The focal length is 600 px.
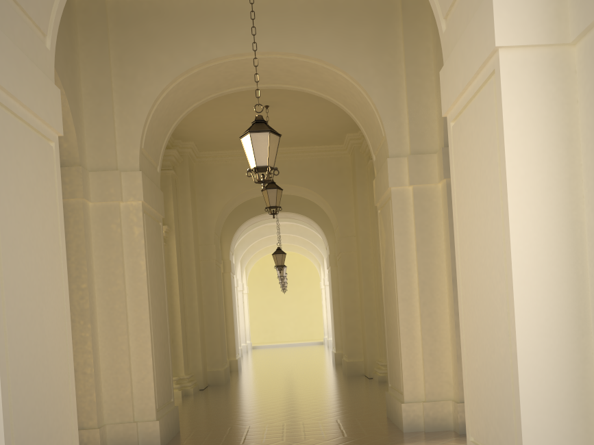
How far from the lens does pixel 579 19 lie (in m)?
4.32

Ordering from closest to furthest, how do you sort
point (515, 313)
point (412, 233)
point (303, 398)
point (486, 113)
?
1. point (515, 313)
2. point (486, 113)
3. point (412, 233)
4. point (303, 398)

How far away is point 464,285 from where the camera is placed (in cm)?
538

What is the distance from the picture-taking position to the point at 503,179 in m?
4.39

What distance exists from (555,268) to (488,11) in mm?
1904

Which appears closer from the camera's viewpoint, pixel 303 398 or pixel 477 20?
pixel 477 20

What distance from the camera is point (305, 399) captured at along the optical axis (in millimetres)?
12478

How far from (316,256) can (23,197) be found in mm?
30154

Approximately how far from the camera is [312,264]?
43940 mm

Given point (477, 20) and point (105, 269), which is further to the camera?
point (105, 269)

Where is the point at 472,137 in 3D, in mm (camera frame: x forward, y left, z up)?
(5086, -1446, 685)

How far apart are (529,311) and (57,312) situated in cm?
388

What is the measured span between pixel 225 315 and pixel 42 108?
16.6 m

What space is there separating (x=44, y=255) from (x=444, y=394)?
5761 millimetres

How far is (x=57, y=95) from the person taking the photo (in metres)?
5.77

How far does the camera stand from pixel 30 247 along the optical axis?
484 cm

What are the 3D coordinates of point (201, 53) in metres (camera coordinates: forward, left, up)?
(9.18, 1.37, 2.38)

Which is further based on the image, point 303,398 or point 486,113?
point 303,398

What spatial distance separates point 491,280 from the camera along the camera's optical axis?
15.2 feet

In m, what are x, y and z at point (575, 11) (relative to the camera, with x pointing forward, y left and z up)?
(4.38, -1.92, 1.44)

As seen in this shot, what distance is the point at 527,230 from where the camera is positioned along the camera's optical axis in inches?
168

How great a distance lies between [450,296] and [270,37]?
453cm

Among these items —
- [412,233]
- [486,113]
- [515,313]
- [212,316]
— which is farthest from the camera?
[212,316]
